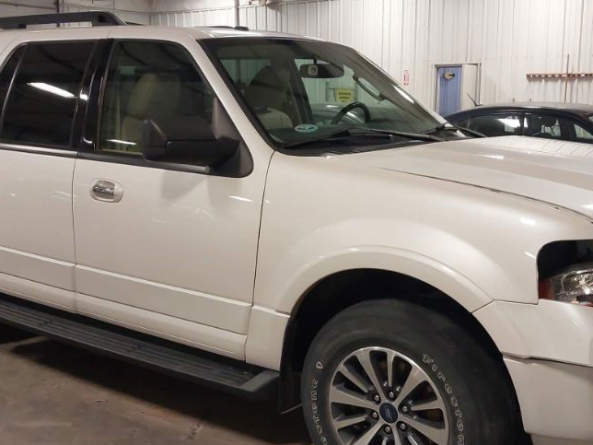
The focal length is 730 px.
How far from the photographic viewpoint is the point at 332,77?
366cm

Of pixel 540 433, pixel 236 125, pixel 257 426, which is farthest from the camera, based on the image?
pixel 257 426

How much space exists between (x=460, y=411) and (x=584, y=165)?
3.71 ft

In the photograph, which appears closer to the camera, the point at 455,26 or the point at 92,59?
the point at 92,59

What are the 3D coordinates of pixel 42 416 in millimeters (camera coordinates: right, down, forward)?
(-1253, 959, 3578)

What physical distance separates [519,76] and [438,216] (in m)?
11.2

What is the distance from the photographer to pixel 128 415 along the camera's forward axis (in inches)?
141

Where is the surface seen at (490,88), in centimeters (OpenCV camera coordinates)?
(348, -240, 1316)

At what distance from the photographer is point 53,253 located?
3.57 m

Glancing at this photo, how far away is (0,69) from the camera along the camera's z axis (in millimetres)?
3955

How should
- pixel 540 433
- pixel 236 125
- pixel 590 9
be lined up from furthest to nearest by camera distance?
pixel 590 9 > pixel 236 125 > pixel 540 433

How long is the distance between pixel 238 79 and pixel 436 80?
11222 mm

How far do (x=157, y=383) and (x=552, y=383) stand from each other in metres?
2.37

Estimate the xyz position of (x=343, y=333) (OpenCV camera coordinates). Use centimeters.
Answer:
(17, 41, 267)

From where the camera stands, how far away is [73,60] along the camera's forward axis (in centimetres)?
361

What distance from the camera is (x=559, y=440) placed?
7.68 feet

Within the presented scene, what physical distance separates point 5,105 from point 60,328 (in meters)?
1.22

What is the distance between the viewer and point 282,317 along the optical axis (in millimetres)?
2808

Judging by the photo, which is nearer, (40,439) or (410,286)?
(410,286)

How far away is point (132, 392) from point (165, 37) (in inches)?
73.2

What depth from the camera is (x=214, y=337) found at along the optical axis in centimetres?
304

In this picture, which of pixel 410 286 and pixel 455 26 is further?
pixel 455 26

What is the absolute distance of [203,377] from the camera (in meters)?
3.00
